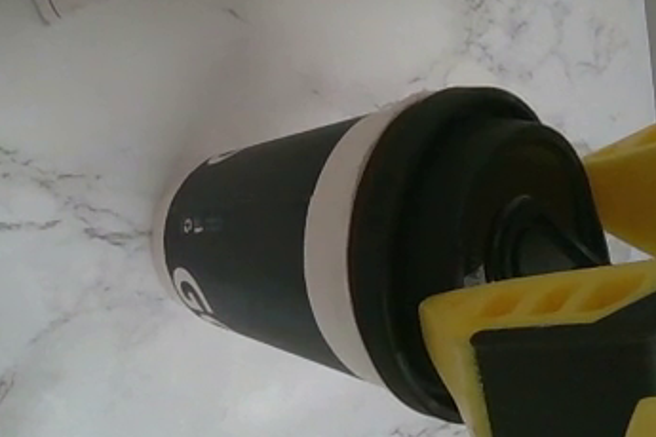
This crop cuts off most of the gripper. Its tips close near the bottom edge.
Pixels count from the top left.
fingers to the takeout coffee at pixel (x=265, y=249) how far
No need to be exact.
It's 12 centimeters.
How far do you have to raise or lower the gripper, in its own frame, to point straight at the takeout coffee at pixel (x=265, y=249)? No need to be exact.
You'd move 4 centimeters down.
